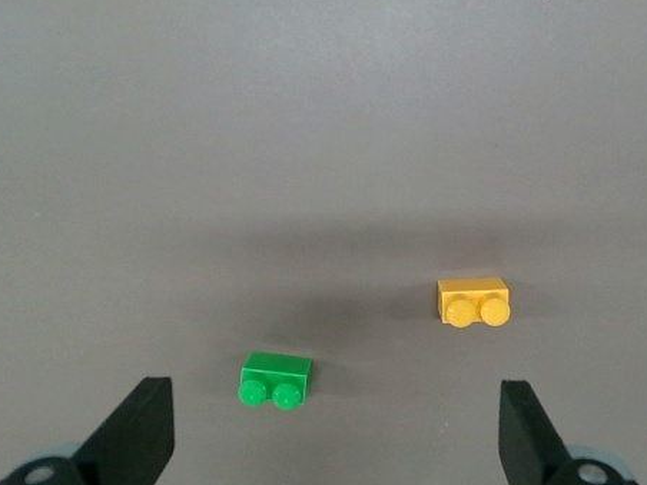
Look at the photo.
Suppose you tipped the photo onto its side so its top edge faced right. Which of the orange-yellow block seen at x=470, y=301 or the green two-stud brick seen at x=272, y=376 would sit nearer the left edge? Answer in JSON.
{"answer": "the green two-stud brick"}
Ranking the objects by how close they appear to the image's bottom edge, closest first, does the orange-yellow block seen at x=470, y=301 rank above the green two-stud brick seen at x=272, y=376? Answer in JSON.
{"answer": "no"}
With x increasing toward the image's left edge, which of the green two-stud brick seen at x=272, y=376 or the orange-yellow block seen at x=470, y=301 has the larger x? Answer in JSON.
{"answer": "the green two-stud brick"}
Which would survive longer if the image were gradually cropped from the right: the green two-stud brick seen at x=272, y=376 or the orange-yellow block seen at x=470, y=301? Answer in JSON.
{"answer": "the green two-stud brick"}
